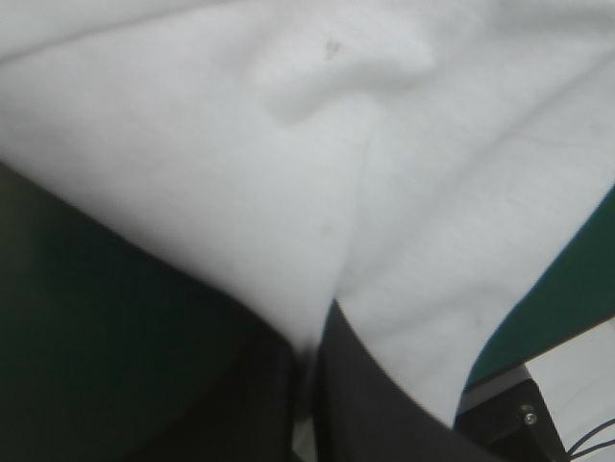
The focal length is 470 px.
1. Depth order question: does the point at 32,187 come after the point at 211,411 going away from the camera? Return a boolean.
True
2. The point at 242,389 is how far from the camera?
77 millimetres.
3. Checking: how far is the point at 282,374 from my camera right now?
82 millimetres.
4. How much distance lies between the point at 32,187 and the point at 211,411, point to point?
60 millimetres.
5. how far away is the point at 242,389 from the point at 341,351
21 millimetres.
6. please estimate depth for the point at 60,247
101 millimetres.
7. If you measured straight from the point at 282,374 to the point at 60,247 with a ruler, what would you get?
55 millimetres.
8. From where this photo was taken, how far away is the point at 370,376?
81 millimetres.
